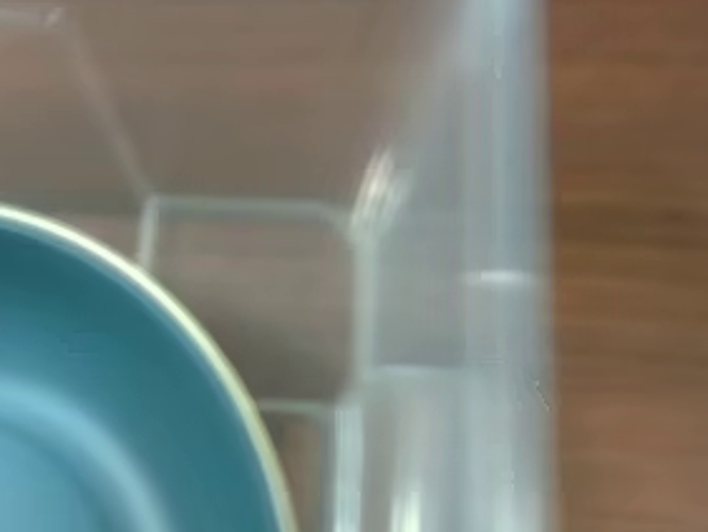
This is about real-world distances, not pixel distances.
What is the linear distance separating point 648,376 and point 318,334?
0.339ft

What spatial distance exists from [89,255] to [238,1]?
69mm

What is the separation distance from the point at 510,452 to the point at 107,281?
10.6cm

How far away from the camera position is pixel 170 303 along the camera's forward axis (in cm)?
18.8

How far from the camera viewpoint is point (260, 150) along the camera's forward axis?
0.808 feet

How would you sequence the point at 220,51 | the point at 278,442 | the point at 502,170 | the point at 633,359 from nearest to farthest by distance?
the point at 502,170
the point at 220,51
the point at 278,442
the point at 633,359

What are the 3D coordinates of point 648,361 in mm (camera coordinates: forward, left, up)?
(270, -91, -30)

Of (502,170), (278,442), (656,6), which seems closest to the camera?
(502,170)

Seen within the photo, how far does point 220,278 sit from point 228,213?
2.3 centimetres

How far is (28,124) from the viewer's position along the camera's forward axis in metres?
0.235

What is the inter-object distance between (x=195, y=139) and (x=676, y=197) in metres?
0.162

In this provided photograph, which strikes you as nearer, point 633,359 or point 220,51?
point 220,51

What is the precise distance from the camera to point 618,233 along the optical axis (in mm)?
285

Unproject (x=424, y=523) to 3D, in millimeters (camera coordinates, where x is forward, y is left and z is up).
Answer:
(244, -20, -76)

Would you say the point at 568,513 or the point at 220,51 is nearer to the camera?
the point at 220,51

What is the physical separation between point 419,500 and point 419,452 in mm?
14

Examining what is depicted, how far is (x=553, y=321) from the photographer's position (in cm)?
27.3

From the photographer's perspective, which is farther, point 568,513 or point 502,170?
point 568,513

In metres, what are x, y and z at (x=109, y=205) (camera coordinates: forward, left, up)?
(0.273, 0.084, 0.021)

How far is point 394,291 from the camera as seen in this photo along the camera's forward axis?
0.266 metres

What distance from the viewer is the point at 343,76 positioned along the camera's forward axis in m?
0.212

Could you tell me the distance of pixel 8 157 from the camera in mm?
253

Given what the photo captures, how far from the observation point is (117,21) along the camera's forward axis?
7.51 inches
